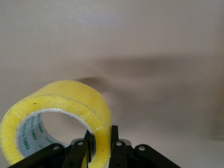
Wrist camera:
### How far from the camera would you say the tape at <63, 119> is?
Approx. 26.0 cm

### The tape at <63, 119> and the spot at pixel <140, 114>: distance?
Approx. 14.7 cm

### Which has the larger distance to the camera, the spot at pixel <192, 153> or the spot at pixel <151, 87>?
The spot at pixel <192, 153>

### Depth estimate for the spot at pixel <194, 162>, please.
Approx. 28.2 cm

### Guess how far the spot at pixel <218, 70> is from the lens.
Approx. 21.5 cm

